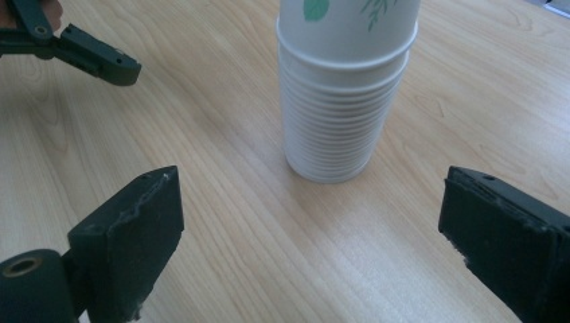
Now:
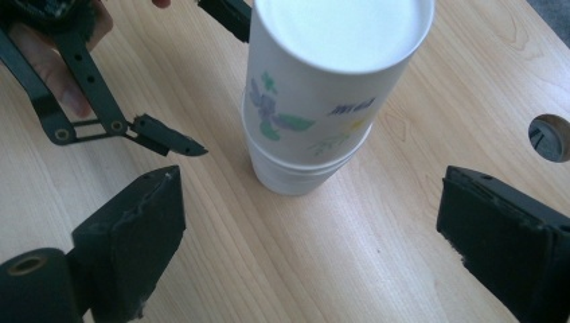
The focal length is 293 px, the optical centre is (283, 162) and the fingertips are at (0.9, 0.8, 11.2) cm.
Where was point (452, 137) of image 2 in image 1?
[493, 107]
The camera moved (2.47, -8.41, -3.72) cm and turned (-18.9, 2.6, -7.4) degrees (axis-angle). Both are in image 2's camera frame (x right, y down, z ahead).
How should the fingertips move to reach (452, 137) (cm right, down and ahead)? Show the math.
Match in image 1: (493, 107)
Lens distortion: small
Corrected for the turn = (493, 107) rotated by (18.9, -2.6, 7.4) degrees = (507, 31)
Disparity in y = 31 - 137 = -106 px
Pixels from centre = 31 - 162 = -131 px
Depth = (focal length × move down - pixels from centre × move ahead) / disparity = (293 × (-8.41) - (-131) × (-3.72)) / (-106) = (-2464.13 - 487.32) / (-106) = -2951.45 / (-106) = 27.8 cm
Right of the camera ≈ 16.2 cm
Down from the camera ≈ -2.3 cm
Offset = (right, down, depth) - fingertips = (16.2, -2.3, 27.8) - (0.9, 0.8, 11.2) = (15.3, -3.1, 16.6) cm
Is that point where the fingertips would close? no
